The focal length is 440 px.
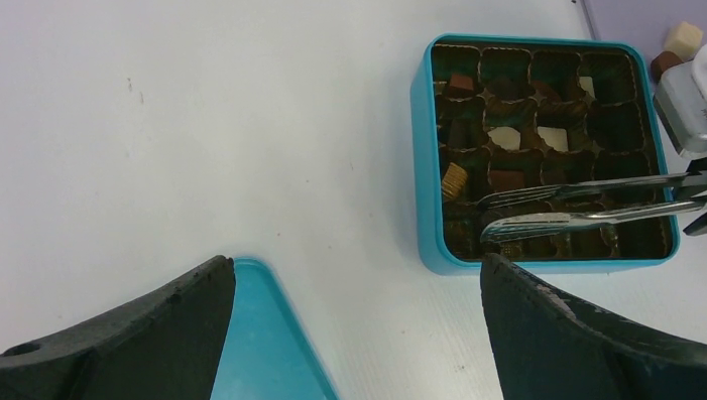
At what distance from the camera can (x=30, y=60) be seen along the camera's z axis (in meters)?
0.370

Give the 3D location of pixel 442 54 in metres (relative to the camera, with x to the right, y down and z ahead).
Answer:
(0.071, -0.116, 0.349)

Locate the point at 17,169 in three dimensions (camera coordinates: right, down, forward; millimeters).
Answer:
(-264, -24, 345)

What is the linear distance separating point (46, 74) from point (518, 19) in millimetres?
426

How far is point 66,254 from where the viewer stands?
33.1 cm

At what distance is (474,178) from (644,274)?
0.566 ft

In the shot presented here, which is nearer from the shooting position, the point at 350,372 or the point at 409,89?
the point at 350,372

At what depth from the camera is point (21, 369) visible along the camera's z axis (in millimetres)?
58

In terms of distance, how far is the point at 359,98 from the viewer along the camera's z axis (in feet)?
1.264

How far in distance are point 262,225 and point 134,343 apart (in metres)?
0.268

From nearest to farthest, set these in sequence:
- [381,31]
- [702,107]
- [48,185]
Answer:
[702,107] → [48,185] → [381,31]

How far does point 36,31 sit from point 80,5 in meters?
0.042

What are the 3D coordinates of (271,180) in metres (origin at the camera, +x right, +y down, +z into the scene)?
(-0.067, -0.016, 0.359)

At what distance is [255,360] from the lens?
1.048 ft

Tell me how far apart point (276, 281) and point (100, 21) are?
277mm

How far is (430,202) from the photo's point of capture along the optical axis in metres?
0.321

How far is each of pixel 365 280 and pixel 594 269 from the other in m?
0.178

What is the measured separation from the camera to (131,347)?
82 millimetres

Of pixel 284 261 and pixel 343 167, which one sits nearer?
pixel 284 261

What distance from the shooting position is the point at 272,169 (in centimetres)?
36.2

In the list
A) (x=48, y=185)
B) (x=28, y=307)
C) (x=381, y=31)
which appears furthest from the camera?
(x=381, y=31)

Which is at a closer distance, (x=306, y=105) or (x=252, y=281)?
(x=252, y=281)

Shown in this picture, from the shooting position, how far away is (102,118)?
14.26 inches
